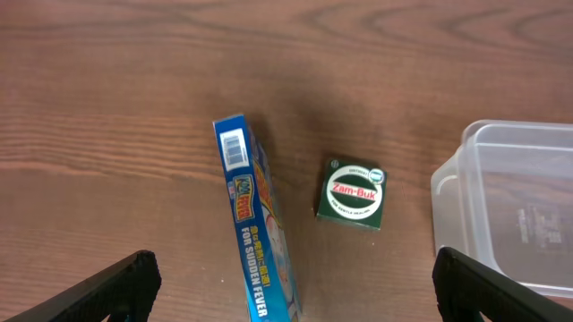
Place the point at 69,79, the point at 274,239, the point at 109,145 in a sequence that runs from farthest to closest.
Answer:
the point at 69,79 → the point at 109,145 → the point at 274,239

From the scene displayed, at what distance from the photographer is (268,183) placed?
0.927ft

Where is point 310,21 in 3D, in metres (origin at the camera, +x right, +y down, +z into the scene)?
(0.030, -0.199, 0.408)

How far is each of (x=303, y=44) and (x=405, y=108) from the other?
160 mm

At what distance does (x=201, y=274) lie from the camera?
291 mm

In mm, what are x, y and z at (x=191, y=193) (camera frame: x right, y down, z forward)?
(-108, 35, 321)

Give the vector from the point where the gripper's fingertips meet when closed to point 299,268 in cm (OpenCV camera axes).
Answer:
(1.2, 7.4, 19.6)

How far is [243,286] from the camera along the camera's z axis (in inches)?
11.26

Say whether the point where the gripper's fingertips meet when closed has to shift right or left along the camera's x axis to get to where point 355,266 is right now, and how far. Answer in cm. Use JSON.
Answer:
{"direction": "right", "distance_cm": 6.8}

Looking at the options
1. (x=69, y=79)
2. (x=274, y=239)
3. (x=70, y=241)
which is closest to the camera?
(x=274, y=239)

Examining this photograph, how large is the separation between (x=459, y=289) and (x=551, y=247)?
0.321 meters

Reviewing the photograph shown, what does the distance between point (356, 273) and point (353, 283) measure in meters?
0.010

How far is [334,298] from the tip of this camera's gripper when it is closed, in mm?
214

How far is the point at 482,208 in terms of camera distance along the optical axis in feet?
0.698

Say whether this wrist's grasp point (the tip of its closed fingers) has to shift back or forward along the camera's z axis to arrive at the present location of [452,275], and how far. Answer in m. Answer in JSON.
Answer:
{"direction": "back", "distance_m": 0.019}

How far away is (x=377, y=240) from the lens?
0.299 meters

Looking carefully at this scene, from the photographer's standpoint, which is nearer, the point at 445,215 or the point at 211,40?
the point at 445,215

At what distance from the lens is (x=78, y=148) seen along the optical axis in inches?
13.54

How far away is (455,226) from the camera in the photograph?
24.9 centimetres

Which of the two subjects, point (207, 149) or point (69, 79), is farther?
point (69, 79)

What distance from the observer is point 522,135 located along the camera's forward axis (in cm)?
23.6

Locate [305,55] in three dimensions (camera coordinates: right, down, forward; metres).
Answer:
(0.022, -0.141, 0.386)

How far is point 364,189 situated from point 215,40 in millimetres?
284

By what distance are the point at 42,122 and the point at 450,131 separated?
49.9cm

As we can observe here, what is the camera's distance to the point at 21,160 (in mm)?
341

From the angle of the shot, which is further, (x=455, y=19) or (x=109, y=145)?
(x=455, y=19)
